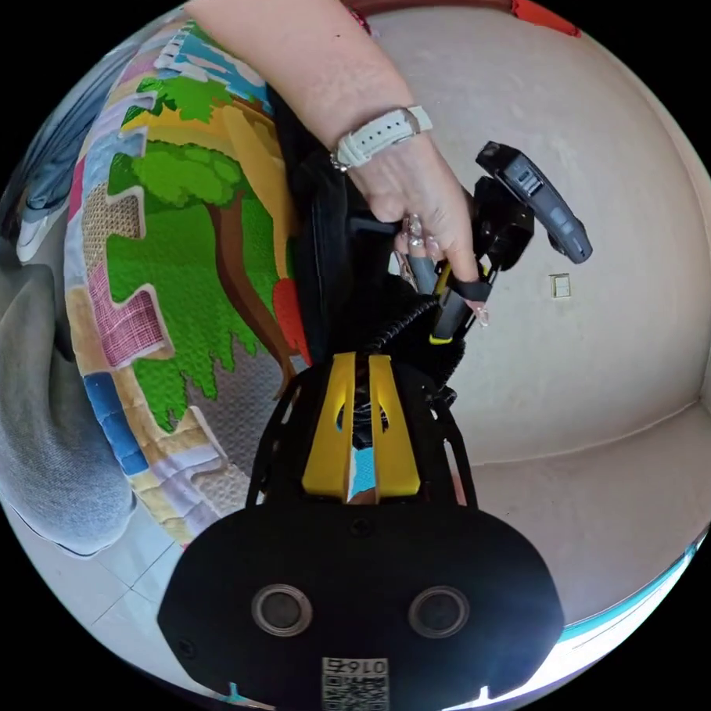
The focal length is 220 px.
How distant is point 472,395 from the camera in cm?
141.7

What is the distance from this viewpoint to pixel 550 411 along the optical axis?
1.192 meters

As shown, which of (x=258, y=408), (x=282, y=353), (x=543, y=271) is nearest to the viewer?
(x=258, y=408)

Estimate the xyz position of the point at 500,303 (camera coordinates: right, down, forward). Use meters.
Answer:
(0.859, -0.316, 1.114)

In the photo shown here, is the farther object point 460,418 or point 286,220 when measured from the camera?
point 460,418

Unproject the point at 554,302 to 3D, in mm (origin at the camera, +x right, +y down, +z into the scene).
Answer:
(1180, -323, 953)

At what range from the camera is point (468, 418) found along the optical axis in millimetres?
1502

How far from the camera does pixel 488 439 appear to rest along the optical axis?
1497 millimetres

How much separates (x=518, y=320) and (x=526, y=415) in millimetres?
745

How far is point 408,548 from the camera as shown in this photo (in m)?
0.038

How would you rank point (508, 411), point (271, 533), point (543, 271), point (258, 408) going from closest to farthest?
1. point (271, 533)
2. point (258, 408)
3. point (543, 271)
4. point (508, 411)

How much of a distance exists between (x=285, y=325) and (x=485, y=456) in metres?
1.977

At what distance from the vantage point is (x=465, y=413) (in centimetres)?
149.8

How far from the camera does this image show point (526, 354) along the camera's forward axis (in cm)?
114.9

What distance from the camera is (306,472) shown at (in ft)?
0.206

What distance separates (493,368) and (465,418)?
46.6cm

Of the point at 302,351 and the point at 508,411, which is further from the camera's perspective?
the point at 508,411

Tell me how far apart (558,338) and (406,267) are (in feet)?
3.636

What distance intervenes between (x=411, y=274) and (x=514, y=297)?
0.749 meters

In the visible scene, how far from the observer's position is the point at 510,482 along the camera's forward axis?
1271mm

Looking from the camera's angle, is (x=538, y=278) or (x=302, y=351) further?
(x=538, y=278)

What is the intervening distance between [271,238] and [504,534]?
0.401 metres

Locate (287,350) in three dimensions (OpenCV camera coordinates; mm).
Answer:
(-100, -8, 313)
